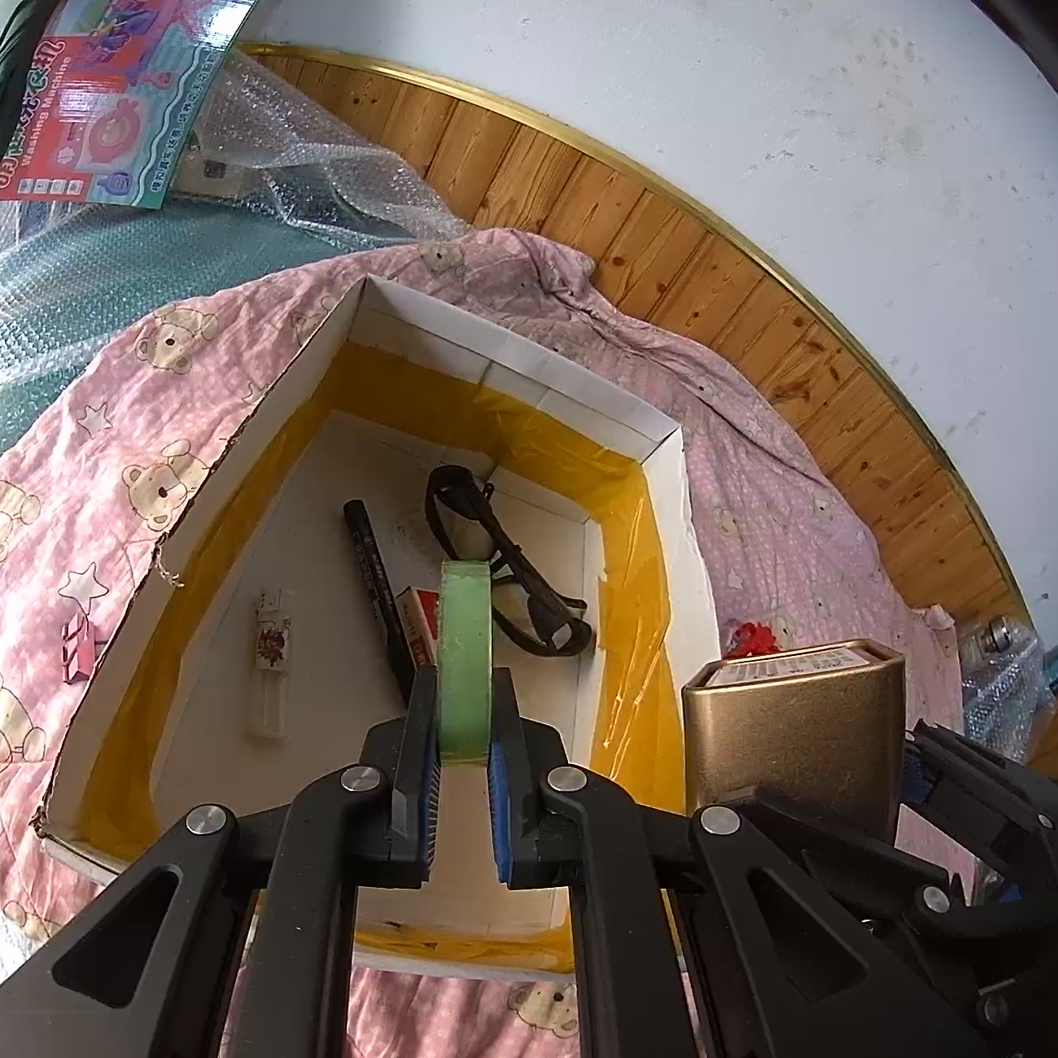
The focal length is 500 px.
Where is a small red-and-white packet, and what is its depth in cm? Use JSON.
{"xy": [418, 619], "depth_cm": 26.1}
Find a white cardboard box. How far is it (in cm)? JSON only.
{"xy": [518, 367], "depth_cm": 28.6}
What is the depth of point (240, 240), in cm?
45.4
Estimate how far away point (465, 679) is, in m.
0.09
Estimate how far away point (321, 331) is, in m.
0.21
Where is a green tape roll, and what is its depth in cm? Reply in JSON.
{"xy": [465, 652], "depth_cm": 9.4}
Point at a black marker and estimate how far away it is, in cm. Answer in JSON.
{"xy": [372, 579], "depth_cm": 28.6}
